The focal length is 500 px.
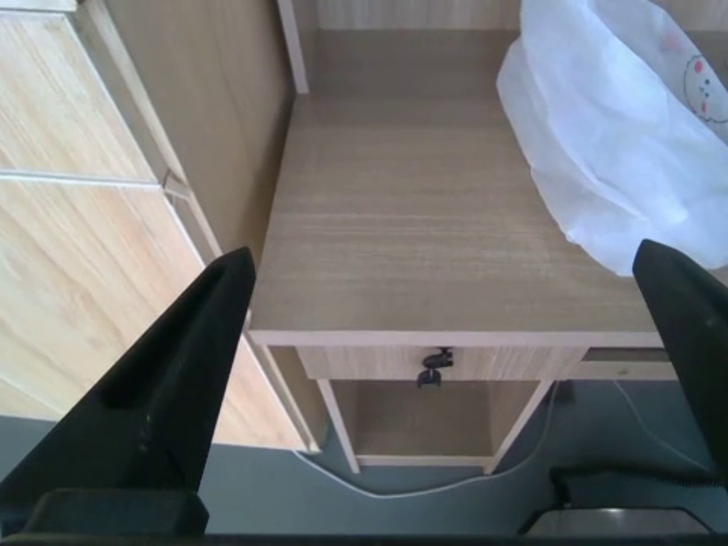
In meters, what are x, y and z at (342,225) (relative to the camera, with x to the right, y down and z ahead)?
(-0.021, -0.045, 0.493)

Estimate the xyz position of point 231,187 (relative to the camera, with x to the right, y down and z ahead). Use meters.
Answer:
(-0.124, -0.079, 0.483)

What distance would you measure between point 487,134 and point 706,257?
0.828 ft

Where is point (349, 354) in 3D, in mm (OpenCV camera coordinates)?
(-14, 79, 489)

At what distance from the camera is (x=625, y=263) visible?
0.43 m

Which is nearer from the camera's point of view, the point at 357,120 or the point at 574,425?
the point at 357,120

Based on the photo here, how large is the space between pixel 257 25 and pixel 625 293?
0.43 metres

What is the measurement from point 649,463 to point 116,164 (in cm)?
109.9

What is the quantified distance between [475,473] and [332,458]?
0.29m

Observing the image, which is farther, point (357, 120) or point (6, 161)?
point (357, 120)

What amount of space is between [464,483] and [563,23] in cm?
85.7

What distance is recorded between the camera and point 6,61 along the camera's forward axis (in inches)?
12.11

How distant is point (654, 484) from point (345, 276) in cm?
90.3

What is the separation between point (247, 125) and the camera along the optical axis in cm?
51.3

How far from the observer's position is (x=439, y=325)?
1.405 ft

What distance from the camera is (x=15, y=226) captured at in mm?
452

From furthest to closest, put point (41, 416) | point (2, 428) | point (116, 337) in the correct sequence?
point (2, 428) → point (41, 416) → point (116, 337)

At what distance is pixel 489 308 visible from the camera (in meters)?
0.44

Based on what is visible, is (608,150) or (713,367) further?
(608,150)

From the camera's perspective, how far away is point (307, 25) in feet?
1.99

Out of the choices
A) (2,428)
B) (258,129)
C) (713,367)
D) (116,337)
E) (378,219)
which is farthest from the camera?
(2,428)

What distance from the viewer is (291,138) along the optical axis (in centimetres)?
56.5

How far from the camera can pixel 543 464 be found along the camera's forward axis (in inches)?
39.97
